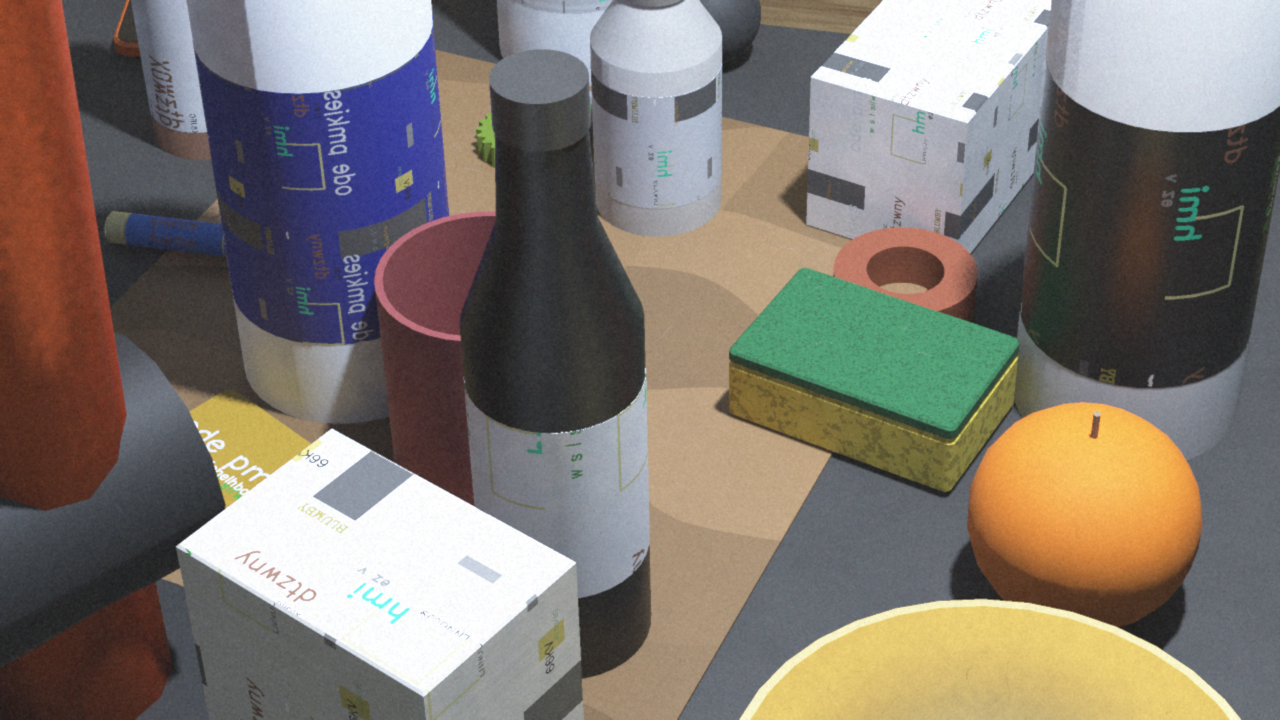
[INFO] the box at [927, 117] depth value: 99.6 cm
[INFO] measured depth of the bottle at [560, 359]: 77.1 cm
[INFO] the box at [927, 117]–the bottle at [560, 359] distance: 28.4 cm
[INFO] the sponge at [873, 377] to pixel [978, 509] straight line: 9.4 cm
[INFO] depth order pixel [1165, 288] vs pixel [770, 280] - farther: pixel [770, 280]
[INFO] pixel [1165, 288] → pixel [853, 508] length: 14.2 cm
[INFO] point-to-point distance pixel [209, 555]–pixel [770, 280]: 41.0 cm
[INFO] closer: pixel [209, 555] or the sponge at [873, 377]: pixel [209, 555]
